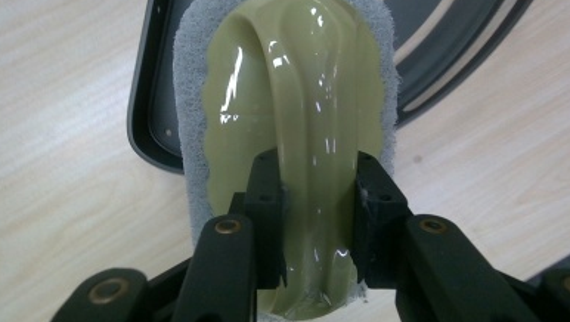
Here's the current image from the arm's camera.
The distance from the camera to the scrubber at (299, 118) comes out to 0.086 meters.
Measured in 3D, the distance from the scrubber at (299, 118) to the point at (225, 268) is 0.044 meters.
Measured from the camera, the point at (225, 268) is 0.059 meters away.
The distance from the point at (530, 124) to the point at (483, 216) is 0.082 meters.
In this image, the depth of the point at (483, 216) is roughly 0.264 meters.
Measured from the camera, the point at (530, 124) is 0.254 meters away.
